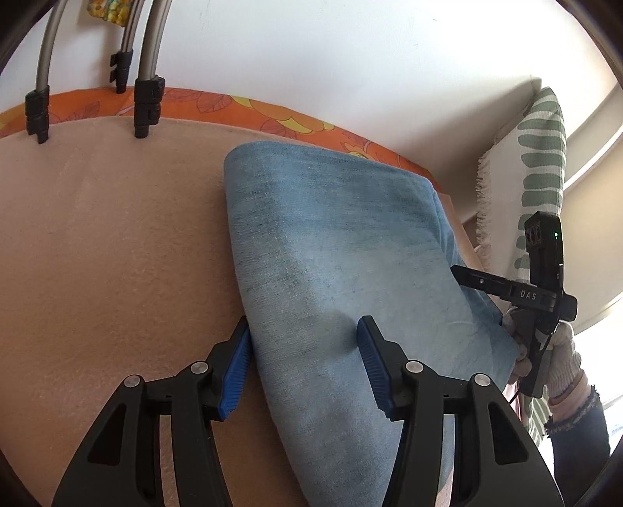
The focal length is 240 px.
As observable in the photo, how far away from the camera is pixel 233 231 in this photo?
0.384 feet

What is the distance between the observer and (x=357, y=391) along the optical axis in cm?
9.9

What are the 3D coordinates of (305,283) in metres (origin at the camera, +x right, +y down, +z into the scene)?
(-0.001, 0.011, 0.110)

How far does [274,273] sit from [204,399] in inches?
2.44

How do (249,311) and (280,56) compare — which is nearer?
(249,311)

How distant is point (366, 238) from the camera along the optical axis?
0.149 meters

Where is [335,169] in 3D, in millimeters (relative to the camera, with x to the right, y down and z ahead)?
(18, -61, 153)

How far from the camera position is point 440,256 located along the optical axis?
192 millimetres

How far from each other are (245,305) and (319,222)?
0.060 metres

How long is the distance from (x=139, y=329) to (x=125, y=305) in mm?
14

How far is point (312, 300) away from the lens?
0.355ft

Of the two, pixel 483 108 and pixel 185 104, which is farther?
pixel 483 108

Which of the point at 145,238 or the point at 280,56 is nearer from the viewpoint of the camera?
the point at 145,238

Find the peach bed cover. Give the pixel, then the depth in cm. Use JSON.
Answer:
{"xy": [109, 242], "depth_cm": 9.5}

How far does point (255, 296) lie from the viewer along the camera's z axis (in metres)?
0.104

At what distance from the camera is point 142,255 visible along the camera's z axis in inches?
4.10

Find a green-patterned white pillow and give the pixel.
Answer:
[541,164]

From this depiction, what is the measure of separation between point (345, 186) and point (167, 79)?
0.228 meters

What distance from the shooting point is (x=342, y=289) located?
0.401 feet

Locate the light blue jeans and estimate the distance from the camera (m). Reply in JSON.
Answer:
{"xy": [334, 249], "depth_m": 0.131}
